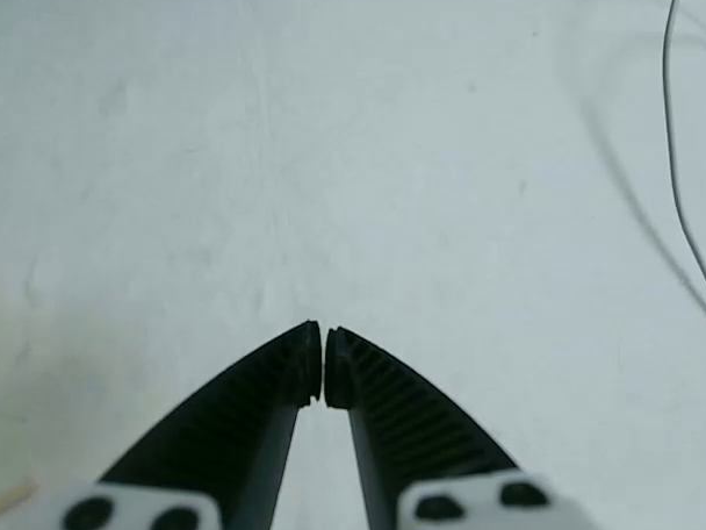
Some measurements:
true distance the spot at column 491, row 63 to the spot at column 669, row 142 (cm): 12.3
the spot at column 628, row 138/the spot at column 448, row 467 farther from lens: spot at column 628, row 138
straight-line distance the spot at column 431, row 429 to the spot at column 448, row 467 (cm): 1.1
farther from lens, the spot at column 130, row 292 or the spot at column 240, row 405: spot at column 130, row 292
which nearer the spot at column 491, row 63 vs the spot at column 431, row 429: spot at column 431, row 429
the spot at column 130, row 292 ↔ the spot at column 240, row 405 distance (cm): 18.0
